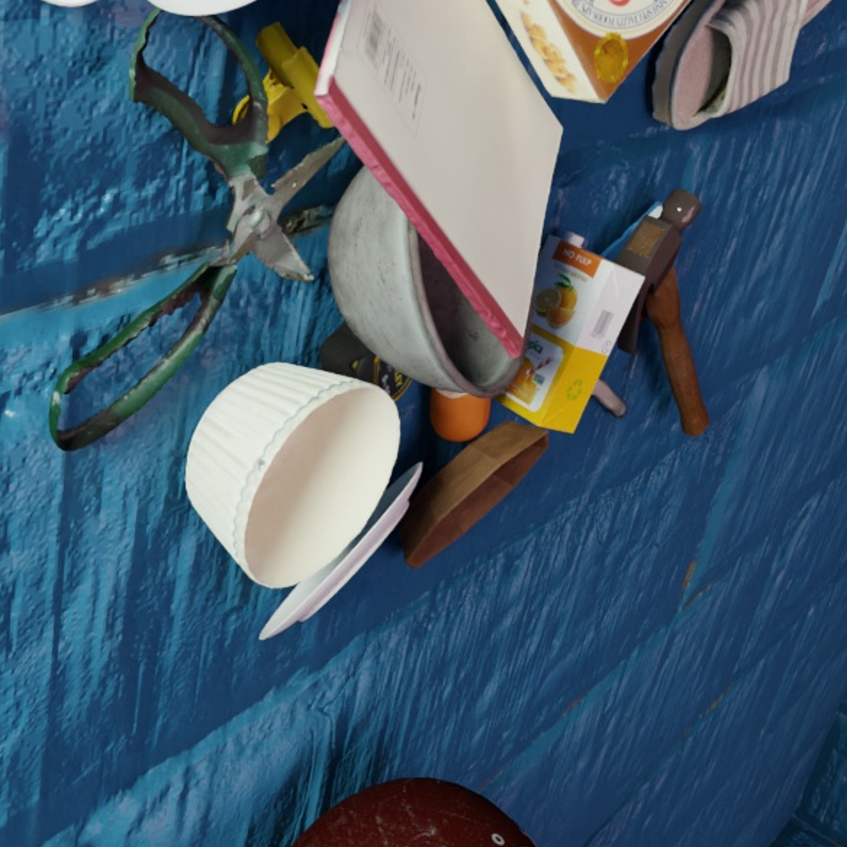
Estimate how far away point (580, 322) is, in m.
0.869
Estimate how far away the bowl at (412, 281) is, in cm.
67.9
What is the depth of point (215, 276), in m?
0.564
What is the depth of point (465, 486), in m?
0.867
